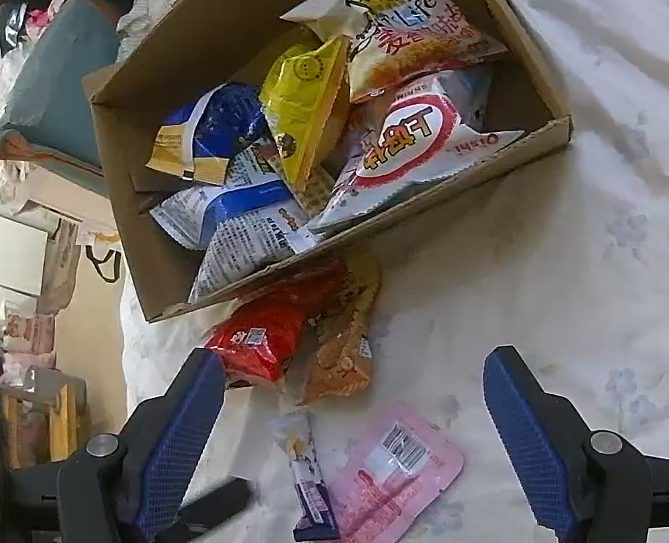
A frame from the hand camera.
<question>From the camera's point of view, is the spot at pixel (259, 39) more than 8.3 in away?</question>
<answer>yes</answer>
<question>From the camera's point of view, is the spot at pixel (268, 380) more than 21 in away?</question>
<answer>no</answer>
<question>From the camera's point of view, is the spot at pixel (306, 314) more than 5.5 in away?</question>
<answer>yes</answer>
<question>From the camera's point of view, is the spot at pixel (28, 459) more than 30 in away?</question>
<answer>yes</answer>
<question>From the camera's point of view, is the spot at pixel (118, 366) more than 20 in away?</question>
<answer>yes</answer>
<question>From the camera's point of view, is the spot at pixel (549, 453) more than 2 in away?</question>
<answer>yes</answer>
